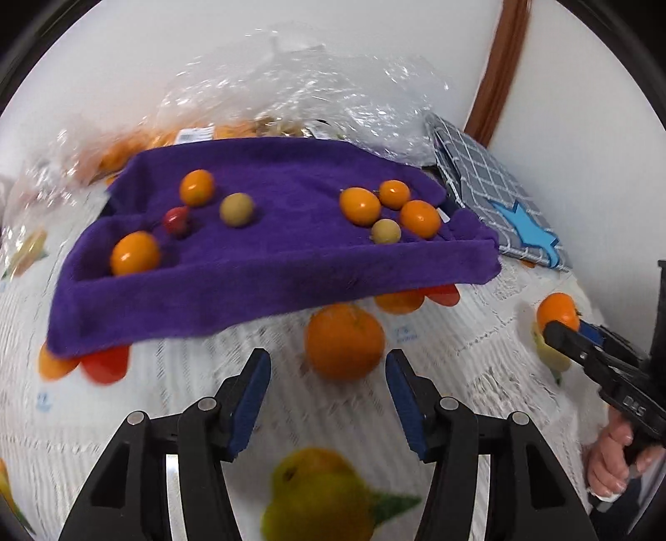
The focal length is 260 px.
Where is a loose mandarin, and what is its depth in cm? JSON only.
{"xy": [344, 341], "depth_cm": 11.7}
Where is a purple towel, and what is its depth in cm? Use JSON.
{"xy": [258, 275], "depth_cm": 12.8}
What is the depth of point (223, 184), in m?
0.229
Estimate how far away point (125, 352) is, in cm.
11.1
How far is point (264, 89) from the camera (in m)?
0.293
